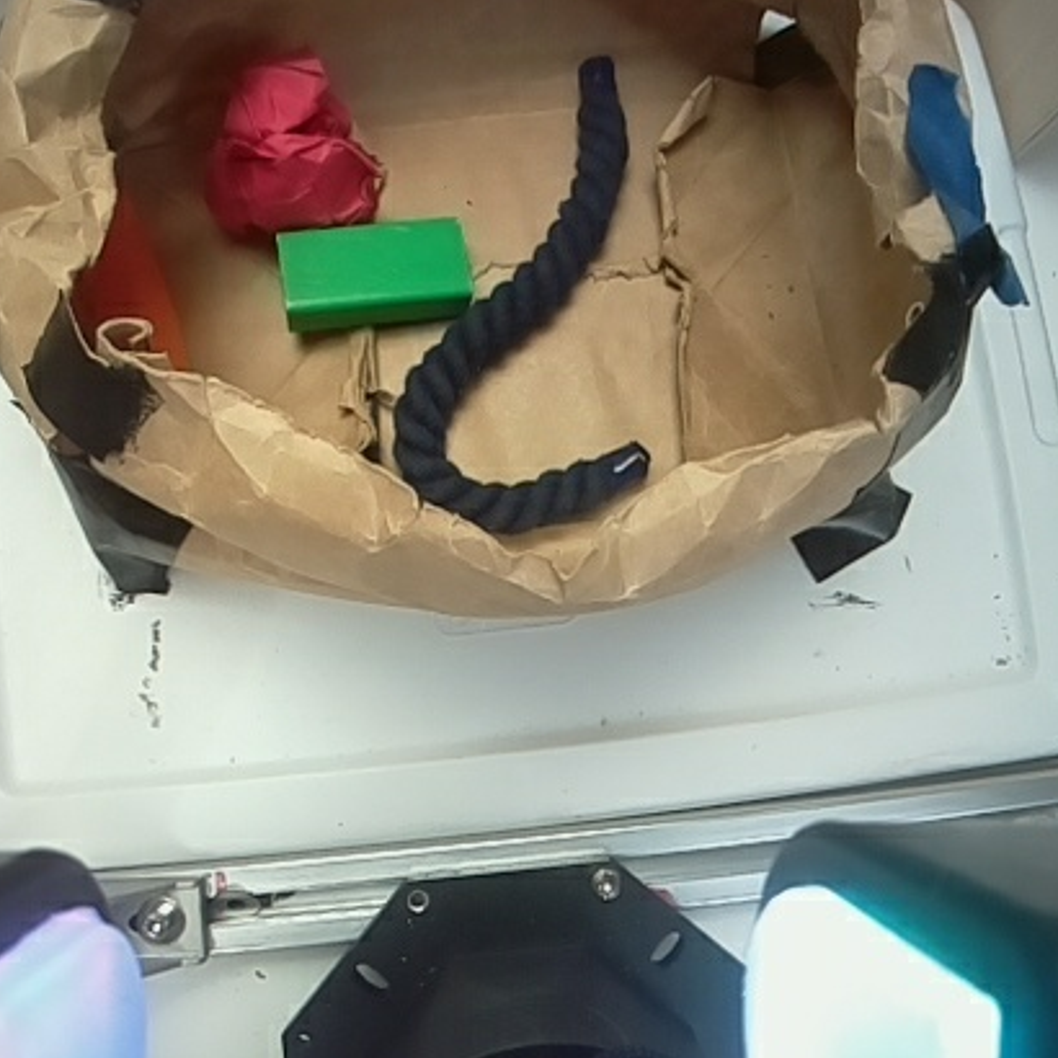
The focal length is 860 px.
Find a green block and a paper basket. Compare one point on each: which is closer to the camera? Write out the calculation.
Green block: pixel (372, 272), depth ≈ 27.4 cm
Paper basket: pixel (403, 527), depth ≈ 16.1 cm
Compare the depths: 16.1 < 27.4
Answer: paper basket
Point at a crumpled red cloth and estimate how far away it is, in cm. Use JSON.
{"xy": [287, 138], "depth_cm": 25.2}
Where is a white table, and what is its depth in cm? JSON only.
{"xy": [478, 698], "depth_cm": 28.6}
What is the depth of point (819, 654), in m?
0.284
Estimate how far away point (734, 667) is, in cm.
28.4
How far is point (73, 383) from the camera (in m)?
0.170
